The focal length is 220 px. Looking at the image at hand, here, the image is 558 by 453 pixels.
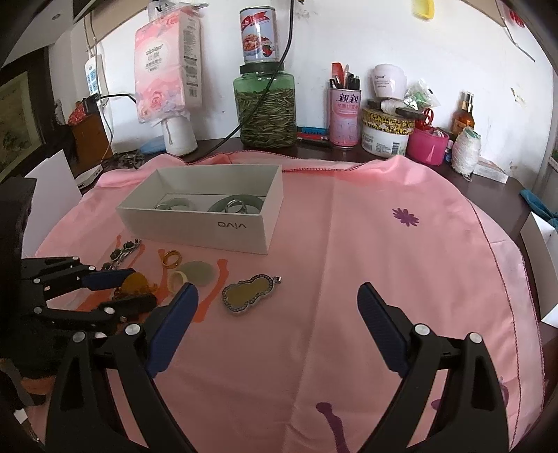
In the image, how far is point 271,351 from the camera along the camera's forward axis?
0.130m

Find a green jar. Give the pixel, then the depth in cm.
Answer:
(267, 108), 34.3 cm

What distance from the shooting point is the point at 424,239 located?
19.2 cm

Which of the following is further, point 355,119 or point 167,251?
point 355,119

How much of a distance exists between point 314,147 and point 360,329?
1.157 feet

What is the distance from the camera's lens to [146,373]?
0.150ft

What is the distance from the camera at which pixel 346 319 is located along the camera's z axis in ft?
0.470

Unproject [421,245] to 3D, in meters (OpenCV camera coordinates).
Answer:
(0.151, 0.018, 0.187)

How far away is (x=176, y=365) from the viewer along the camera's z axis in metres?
0.121

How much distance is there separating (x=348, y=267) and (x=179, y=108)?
39.6 cm

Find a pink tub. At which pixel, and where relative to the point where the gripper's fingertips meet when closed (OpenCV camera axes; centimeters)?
(427, 145), offset (29.1, -19.7, 18.8)

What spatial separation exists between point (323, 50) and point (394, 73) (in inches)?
5.86

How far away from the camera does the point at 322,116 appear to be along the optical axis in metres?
0.417

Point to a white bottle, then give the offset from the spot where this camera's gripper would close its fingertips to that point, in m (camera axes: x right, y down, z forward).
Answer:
(178, 134), offset (-0.212, -0.236, 0.263)

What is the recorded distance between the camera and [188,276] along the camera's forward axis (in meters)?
0.183

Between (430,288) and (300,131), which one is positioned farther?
(300,131)

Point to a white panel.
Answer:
(52, 178)

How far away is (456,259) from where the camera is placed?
0.165m

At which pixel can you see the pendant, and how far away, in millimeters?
(249, 294), 161 millimeters

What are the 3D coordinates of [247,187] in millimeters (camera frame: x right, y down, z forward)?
(-37, -50, 262)

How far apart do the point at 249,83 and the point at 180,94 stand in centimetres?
13.3

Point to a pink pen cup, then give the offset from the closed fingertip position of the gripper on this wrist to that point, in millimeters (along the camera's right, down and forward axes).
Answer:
(344,118), offset (124, -241, 222)

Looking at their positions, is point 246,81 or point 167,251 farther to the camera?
point 246,81
